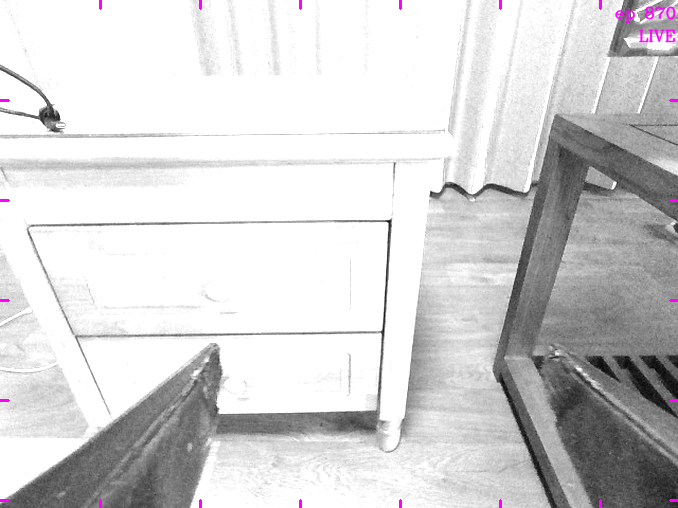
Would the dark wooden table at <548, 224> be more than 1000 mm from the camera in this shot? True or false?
false
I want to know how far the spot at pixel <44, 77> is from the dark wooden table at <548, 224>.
My estimate is 1500 mm.
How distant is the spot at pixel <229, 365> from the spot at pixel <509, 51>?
Close to 1383 mm.
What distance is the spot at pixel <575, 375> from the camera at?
The depth is 85 mm.
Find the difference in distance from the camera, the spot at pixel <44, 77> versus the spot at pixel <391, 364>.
About 757 mm.
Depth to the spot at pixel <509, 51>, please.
That's 1390 mm.
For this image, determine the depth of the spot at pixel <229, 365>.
Its depth is about 538 mm.
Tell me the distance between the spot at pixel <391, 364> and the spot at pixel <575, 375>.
About 476 mm apart.
